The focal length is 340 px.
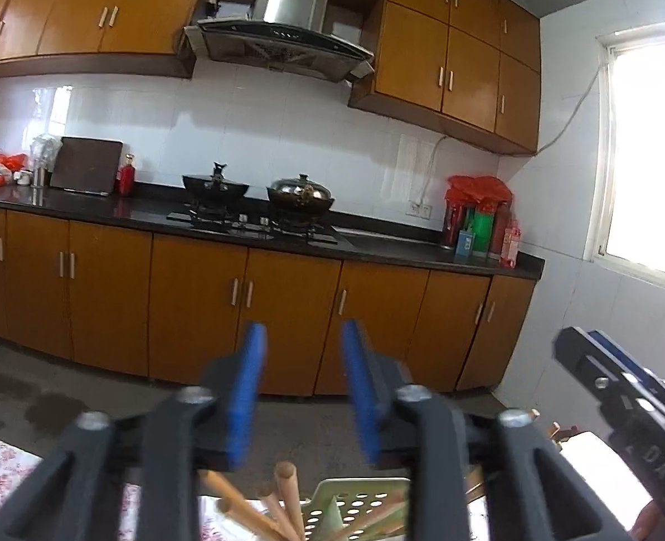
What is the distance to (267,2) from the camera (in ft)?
4.062

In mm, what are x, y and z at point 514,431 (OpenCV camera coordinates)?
(44, 39, 67)

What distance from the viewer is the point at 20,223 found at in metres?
0.991

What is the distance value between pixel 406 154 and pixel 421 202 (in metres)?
0.312

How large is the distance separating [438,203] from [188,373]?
67.63 inches

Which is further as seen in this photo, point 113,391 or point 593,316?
point 593,316

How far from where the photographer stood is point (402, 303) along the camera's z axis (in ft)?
4.963

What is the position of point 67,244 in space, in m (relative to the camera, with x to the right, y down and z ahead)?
(-1.068, -0.087, 1.080)

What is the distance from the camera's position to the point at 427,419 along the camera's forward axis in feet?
0.230

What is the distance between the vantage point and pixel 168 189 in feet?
5.363

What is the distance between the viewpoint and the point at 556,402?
4.708 feet

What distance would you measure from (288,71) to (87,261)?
1.395m

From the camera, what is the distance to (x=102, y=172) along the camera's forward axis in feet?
4.802

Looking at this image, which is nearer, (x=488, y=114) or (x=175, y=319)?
(x=175, y=319)

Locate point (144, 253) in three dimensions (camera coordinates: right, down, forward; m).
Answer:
(-0.723, -0.058, 1.181)

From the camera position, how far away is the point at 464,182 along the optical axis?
1.960 metres

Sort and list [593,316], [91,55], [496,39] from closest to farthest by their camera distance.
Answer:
[91,55] < [593,316] < [496,39]

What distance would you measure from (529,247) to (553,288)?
0.316 meters

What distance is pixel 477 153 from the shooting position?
6.762ft

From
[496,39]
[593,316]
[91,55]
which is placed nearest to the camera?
[91,55]

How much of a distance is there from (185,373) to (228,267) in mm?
532

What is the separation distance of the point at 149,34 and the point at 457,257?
6.199ft

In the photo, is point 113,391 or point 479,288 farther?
point 479,288
